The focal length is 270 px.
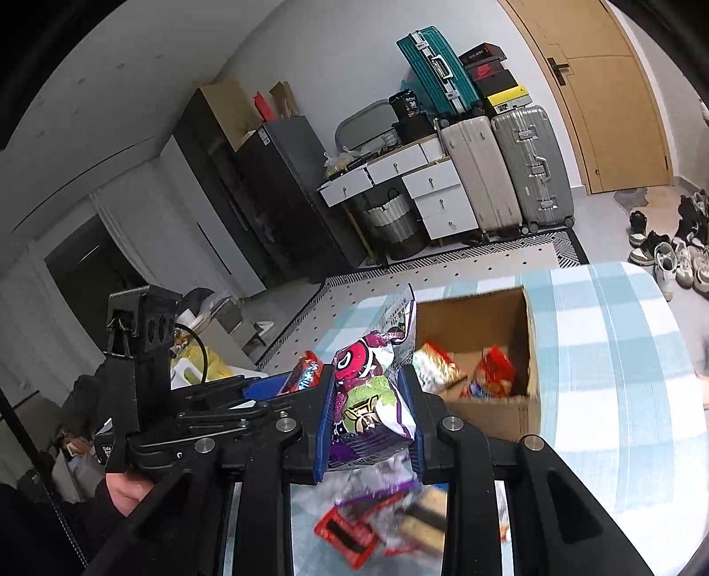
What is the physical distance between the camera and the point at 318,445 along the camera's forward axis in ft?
0.229

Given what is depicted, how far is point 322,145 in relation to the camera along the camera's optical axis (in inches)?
79.09

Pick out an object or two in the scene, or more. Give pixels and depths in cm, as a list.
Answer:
- purple snack bag (368, 399): 9.1 cm

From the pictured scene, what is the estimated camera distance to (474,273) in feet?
4.487

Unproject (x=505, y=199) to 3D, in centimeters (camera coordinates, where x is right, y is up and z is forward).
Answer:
(81.6, 63.1, 136.2)

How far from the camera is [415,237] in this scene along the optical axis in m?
1.892

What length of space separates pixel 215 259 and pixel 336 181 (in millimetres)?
2021

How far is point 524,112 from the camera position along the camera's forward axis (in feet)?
3.198

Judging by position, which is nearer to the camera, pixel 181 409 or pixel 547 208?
pixel 181 409

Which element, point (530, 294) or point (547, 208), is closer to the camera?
point (530, 294)

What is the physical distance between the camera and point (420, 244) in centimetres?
191.8

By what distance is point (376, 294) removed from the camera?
172.1 centimetres

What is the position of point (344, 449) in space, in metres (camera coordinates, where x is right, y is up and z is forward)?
(-0.008, -0.052, 0.090)

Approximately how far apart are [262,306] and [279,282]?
321 mm

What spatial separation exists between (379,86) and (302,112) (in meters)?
0.740

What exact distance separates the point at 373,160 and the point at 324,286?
1.147 metres

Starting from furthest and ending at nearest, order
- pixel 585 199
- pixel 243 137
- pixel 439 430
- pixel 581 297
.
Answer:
pixel 243 137, pixel 585 199, pixel 581 297, pixel 439 430

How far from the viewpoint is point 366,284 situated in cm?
192.9
